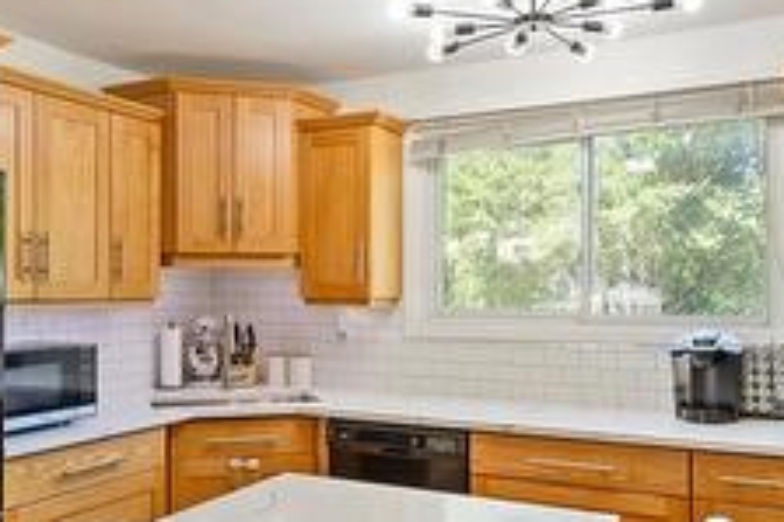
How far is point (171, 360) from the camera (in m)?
3.97
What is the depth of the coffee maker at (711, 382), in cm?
308.2
